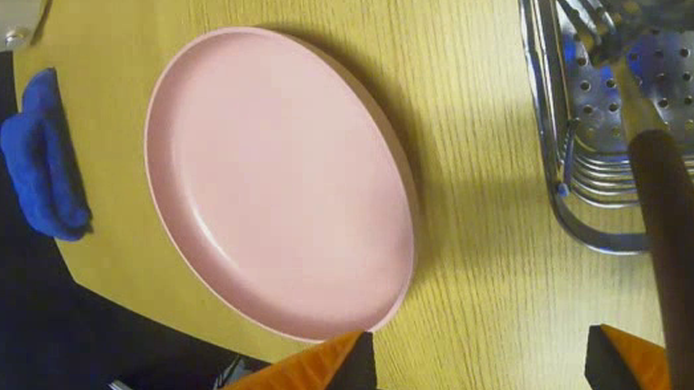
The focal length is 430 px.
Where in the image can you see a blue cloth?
(43, 158)

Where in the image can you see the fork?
[584, 21]

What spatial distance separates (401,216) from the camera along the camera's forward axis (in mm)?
233

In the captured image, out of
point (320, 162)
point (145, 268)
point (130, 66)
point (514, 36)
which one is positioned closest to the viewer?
point (514, 36)

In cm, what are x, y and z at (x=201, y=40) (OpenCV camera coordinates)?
(-9.8, -10.6, 24.9)

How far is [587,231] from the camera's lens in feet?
0.64

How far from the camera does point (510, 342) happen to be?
0.805ft

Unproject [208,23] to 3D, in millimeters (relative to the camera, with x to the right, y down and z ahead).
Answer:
(-107, -133, 279)

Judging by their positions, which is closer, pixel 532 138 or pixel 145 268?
pixel 532 138

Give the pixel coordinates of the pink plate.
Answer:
(274, 179)

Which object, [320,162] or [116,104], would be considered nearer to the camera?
[320,162]

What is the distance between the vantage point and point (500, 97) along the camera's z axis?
0.646 ft

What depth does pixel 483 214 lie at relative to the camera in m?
0.22

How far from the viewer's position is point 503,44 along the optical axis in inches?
7.35

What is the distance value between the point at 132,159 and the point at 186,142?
0.364ft

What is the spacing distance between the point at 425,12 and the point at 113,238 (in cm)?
44.5

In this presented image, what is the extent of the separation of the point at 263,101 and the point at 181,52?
0.07m

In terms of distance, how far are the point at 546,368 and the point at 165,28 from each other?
0.40m

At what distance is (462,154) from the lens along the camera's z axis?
21.8 cm

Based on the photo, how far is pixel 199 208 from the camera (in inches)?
12.92
